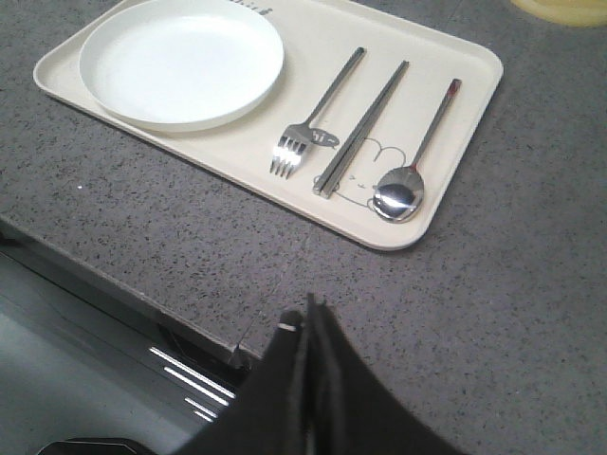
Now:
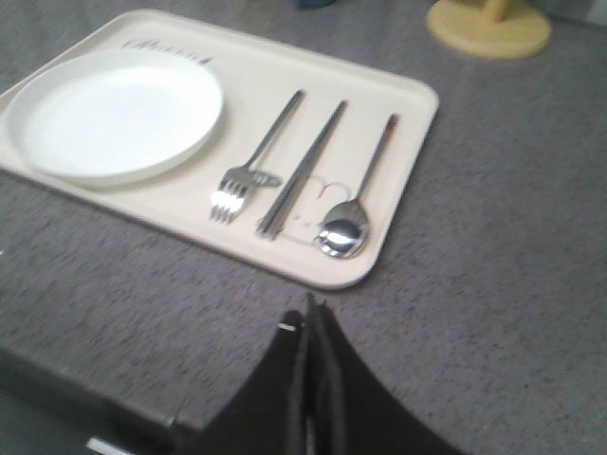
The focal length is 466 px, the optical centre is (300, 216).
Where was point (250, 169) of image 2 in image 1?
[309, 126]
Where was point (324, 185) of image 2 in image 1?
[381, 148]
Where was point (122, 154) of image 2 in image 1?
[189, 102]
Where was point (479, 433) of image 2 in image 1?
[512, 397]
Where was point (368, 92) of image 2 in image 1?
[433, 54]
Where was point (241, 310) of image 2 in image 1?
[296, 261]
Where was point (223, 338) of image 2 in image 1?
[279, 285]
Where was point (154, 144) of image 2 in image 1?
[219, 94]
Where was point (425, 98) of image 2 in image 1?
[489, 64]
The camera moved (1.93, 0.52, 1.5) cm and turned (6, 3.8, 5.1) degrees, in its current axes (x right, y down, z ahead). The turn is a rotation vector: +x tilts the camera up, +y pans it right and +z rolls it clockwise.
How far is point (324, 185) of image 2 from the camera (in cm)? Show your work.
Same point in image 1: (381, 148)
Lens distortion: small
With the camera's turn undone = (381, 148) rotated by (-6, -3.8, -5.1) degrees = (345, 192)
Shift in x = 345 - 324 = 21 px
Pixels from centre = 345 - 300 = 45 px
Depth = (focal length * move right - pixels from centre * move ahead) / shift = (466 * 1.93 - 45 * 1.5) / 21 = (899.38 - 67.5) / 21 = 831.88 / 21 = 39.6 cm
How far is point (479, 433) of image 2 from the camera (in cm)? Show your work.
Same point in image 1: (512, 397)
Lens distortion: small
With the camera's turn undone = (512, 397) rotated by (-6, -3.8, -5.1) degrees = (502, 430)
Shift in x = 502 - 479 = 23 px
Pixels from centre = 502 - 300 = 202 px
Depth = (focal length * move right - pixels from centre * move ahead) / shift = (466 * 1.93 - 202 * 1.5) / 23 = (899.38 - 303) / 23 = 596.38 / 23 = 25.9 cm
